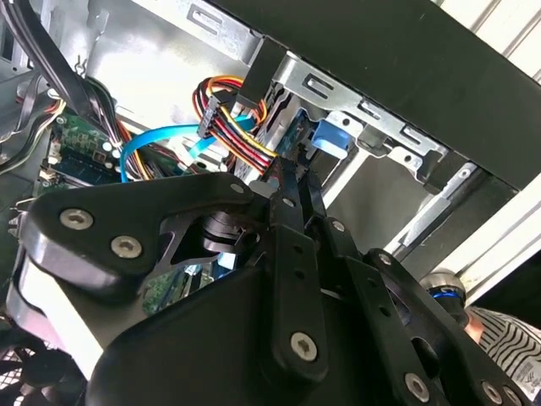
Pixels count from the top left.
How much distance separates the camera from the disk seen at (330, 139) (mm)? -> about 150mm
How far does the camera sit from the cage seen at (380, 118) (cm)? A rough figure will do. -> about 14cm
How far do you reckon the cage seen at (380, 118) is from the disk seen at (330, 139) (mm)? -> about 24mm
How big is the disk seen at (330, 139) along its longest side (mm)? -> about 17mm
